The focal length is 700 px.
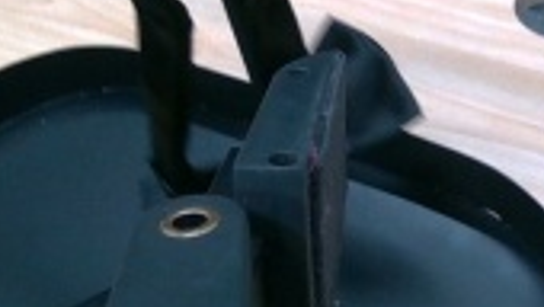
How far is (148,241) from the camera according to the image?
0.234 ft

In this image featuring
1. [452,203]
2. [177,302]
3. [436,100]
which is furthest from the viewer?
[436,100]

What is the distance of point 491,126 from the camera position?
296 mm

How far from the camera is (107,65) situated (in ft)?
1.131

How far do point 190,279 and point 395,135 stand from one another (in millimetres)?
209

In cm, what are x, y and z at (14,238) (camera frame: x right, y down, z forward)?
(-10.4, 3.4, 31.6)

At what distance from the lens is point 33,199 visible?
0.326 metres

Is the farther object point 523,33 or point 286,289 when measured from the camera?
point 523,33

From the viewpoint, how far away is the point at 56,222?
315mm

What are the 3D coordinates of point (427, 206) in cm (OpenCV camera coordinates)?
(6.2, 2.1, 27.5)

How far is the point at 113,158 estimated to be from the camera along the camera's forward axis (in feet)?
1.085

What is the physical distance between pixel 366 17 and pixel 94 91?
0.458 ft

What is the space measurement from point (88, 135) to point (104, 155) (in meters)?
0.016

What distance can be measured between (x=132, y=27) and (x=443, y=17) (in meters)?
0.168

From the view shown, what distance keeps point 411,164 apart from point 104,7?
0.218m

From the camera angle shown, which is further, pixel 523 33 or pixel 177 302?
pixel 523 33

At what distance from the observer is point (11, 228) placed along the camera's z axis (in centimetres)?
31.9

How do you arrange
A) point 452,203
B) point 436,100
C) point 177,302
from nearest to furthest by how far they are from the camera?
point 177,302
point 452,203
point 436,100

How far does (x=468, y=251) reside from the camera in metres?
0.259

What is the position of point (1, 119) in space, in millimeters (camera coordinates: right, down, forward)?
(-125, -17, 356)

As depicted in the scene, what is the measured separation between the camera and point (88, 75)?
0.351 meters

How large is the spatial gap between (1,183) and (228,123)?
104 mm
